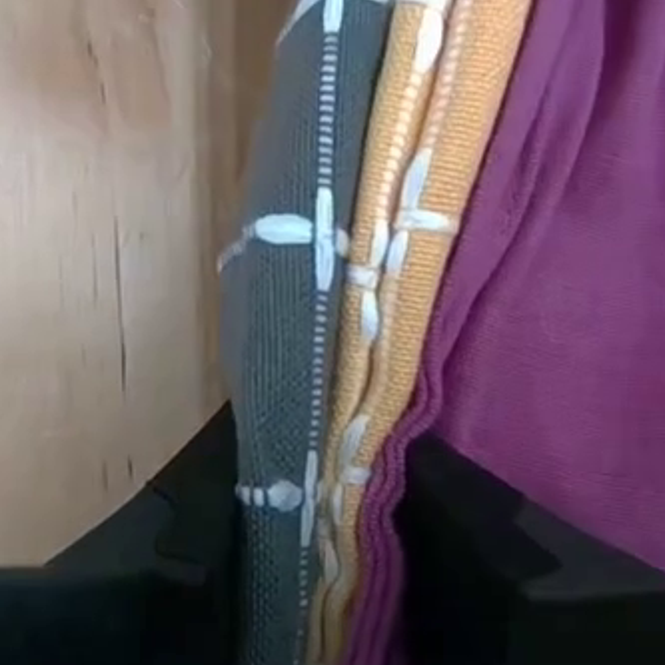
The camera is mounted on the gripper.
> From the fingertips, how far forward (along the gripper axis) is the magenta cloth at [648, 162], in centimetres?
The along-axis distance from the fingertips to the magenta cloth at [648, 162] works out to 4.3 cm.
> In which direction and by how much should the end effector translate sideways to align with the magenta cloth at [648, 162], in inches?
The sideways correction needed to align the end effector with the magenta cloth at [648, 162] is 2.9 in right.
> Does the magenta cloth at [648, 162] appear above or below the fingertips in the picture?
In the picture, the magenta cloth at [648, 162] is above the fingertips.
